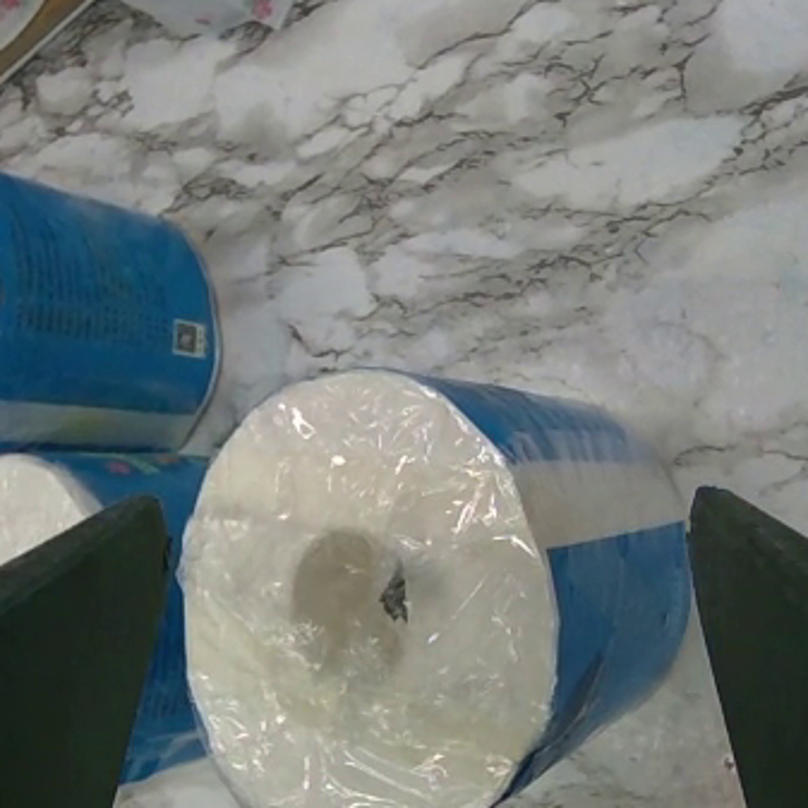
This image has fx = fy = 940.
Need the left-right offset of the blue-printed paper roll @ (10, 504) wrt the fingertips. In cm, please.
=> 12.8cm left or so.
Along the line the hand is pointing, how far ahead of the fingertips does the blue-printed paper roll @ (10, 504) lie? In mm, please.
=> 74mm along the approach axis.
